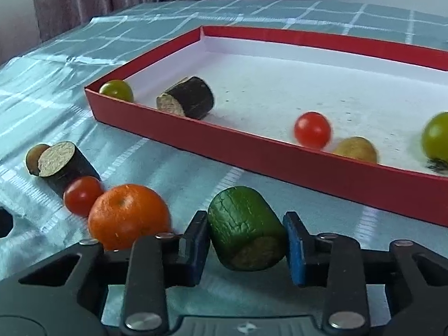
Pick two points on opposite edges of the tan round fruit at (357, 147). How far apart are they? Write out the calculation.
True span ≈ 2.3 cm
Edges: (339, 143), (377, 152)
Span in pixels = √((377 − 339)² + (152 − 143)²) = 39 px
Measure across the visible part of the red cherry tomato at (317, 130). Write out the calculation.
True span ≈ 2.5 cm
Edges: (294, 126), (331, 133)
Span in pixels = √((331 − 294)² + (133 − 126)²) = 38 px
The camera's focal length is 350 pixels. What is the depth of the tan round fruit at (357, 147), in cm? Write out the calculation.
Depth = focal length × true span / span in pixels = 350 × 2.3 / 39 = 20.6 cm
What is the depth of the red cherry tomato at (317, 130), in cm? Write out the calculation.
Depth = focal length × true span / span in pixels = 350 × 2.5 / 38 = 23.0 cm
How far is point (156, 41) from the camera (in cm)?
50.0
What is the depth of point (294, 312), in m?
0.14
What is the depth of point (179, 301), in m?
0.15
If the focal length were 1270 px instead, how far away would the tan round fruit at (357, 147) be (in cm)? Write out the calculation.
Depth = focal length × true span / span in pixels = 1270 × 2.3 / 39 = 74.9 cm
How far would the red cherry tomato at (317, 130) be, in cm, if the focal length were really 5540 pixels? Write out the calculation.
Depth = focal length × true span / span in pixels = 5540 × 2.5 / 38 = 364.5 cm
